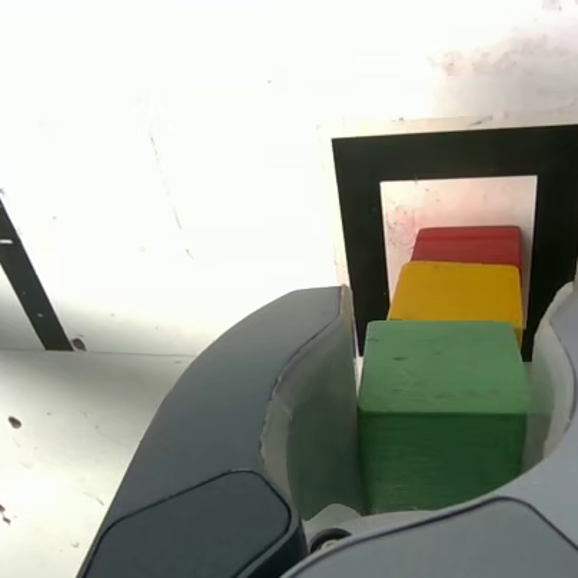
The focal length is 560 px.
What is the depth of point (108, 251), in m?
0.275
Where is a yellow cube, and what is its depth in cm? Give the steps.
Position in the image: (437, 292)
Endpoints: (398, 282), (521, 306)
Size in the image = sqrt((521 - 398)^2 + (306 - 282)^2) = 125 px
Physical size: about 4.1 cm
Depth = focal length * physical size / size in the image = 560 * 4.1 / 125 = 18.4 cm
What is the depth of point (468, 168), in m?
0.216
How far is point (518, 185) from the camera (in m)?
0.216
